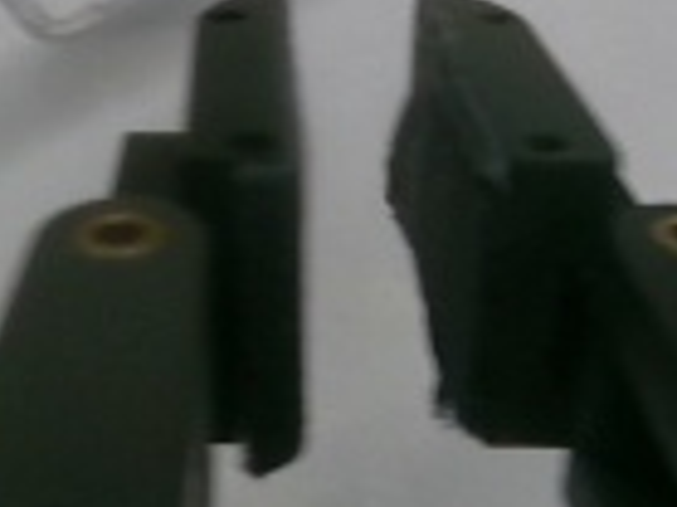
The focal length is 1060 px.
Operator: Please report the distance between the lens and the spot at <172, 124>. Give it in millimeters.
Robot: 187 millimeters
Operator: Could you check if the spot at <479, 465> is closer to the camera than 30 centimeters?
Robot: yes
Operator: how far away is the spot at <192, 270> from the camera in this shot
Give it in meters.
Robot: 0.076 meters
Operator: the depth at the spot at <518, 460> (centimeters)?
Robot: 16.3 centimeters
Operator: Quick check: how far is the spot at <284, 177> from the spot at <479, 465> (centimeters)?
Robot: 9.0 centimeters
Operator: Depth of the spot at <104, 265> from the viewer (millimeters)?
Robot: 76 millimeters
